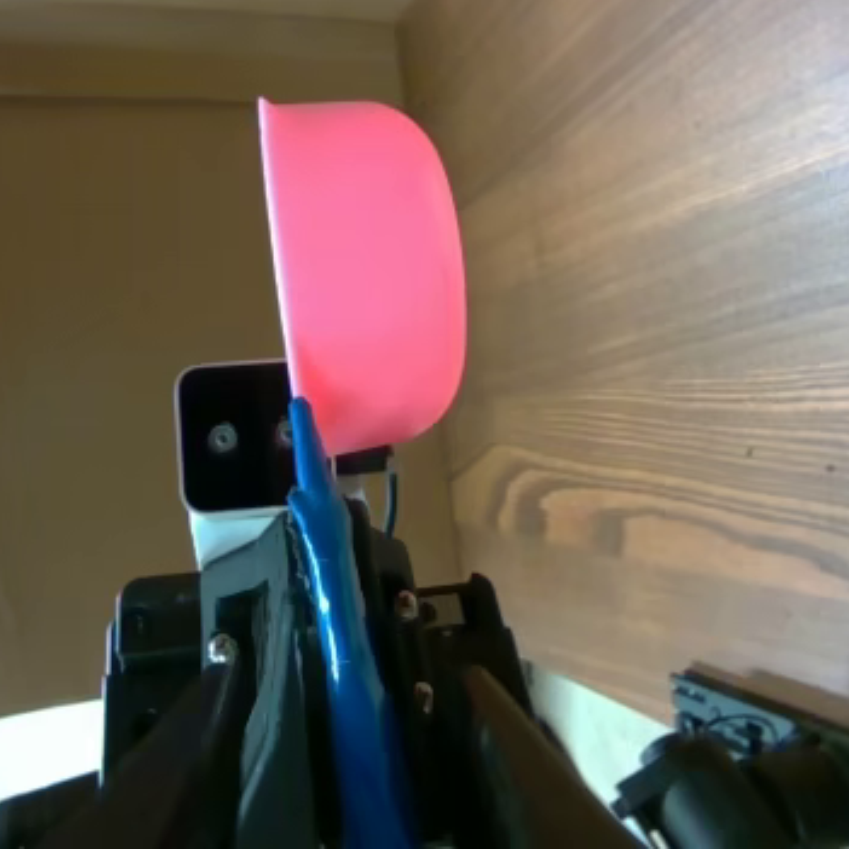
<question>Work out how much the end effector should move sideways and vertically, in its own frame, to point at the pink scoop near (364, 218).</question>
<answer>You'd move 0.3 cm to the right and 4.6 cm up.</answer>
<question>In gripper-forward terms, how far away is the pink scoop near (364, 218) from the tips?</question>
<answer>Roughly 6.2 cm ahead of the tips.</answer>
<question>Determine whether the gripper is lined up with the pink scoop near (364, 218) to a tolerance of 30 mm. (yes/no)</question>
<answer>No.</answer>
